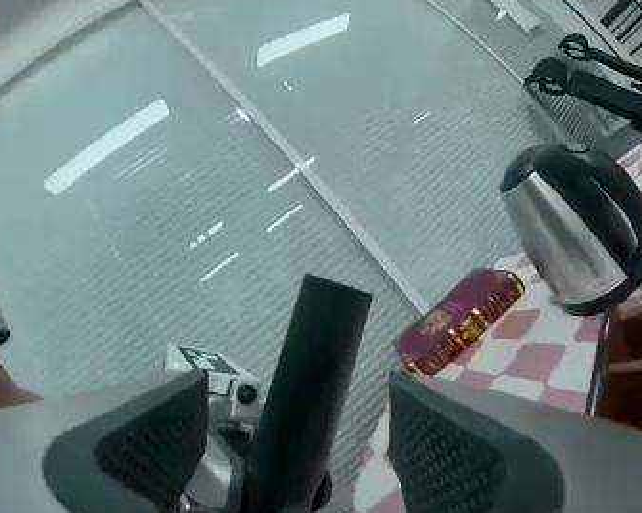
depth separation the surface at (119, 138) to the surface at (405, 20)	30 centimeters
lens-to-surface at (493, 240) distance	82 centimeters
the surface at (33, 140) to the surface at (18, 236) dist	34 centimeters
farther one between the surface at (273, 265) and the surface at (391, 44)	the surface at (391, 44)
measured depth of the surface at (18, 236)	59 centimeters
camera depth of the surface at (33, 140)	65 centimeters
